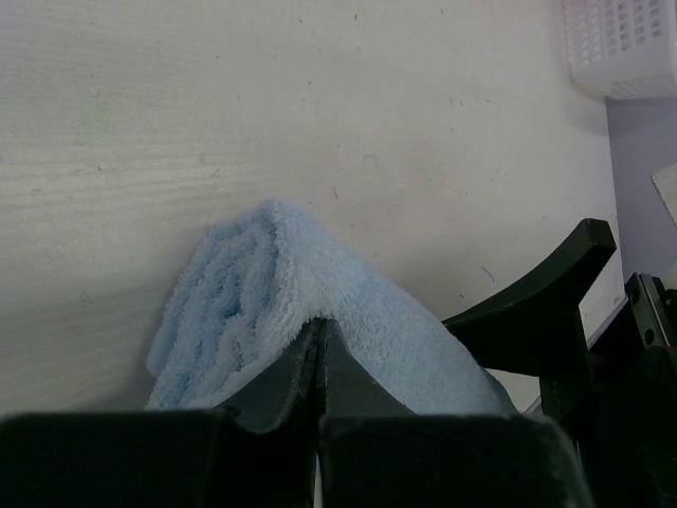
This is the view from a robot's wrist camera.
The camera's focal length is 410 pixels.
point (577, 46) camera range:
48.2 cm.
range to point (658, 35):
41.1 cm.
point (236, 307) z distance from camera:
14.5 cm.
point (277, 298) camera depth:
12.7 cm.
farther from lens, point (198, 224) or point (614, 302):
Point (614, 302).
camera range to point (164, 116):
15.4 cm.
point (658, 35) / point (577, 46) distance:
8.6 cm.
